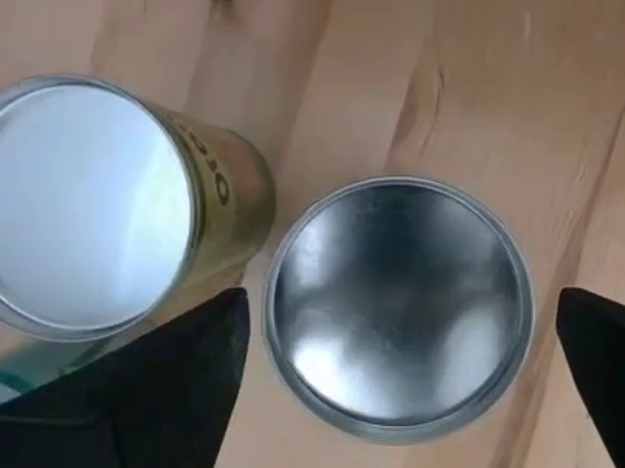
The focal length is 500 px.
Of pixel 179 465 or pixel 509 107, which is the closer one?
pixel 179 465

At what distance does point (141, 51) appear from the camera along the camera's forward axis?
224 millimetres

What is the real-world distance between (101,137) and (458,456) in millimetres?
193

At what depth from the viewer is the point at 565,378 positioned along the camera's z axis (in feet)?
0.696

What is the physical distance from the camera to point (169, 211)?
131 mm

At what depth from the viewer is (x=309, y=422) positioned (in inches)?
9.02

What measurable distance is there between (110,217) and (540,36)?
0.590ft

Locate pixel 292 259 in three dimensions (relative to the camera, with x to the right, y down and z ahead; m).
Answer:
(-0.005, 0.007, 0.145)

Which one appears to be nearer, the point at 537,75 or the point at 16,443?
the point at 16,443

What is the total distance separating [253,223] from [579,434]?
0.170 meters

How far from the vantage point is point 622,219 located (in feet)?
0.665

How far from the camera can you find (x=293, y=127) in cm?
21.8

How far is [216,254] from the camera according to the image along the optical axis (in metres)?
0.154

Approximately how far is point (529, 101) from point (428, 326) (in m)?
0.120

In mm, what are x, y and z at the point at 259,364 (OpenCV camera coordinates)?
(-23, 58, 230)

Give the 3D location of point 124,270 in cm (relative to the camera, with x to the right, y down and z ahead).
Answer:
(-4.8, 0.9, 13.7)

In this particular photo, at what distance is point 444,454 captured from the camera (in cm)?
22.2

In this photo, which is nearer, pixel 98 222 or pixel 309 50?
pixel 98 222

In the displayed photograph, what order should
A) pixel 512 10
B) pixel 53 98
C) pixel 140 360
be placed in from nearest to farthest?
pixel 140 360
pixel 53 98
pixel 512 10

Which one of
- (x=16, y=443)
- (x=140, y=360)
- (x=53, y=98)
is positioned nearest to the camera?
(x=16, y=443)

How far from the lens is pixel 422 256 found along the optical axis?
13.9 centimetres

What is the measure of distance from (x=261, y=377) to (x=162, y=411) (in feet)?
0.536

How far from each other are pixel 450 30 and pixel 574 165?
78mm
